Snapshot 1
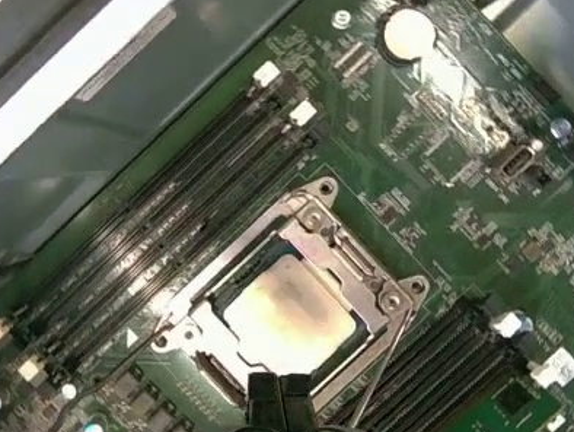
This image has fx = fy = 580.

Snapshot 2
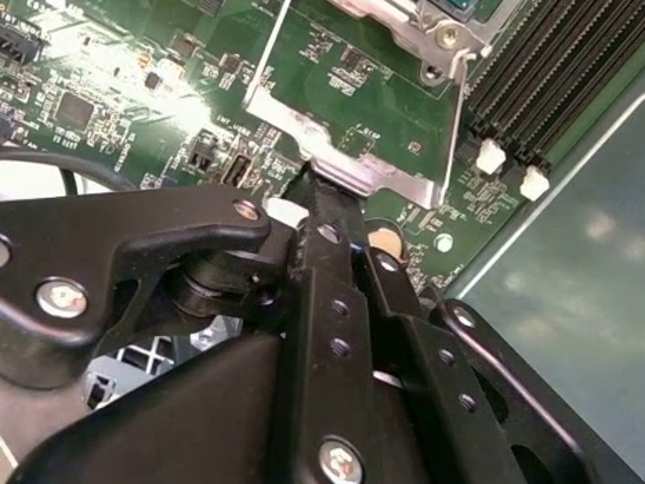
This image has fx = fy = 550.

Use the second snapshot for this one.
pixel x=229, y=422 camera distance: 2.7 inches
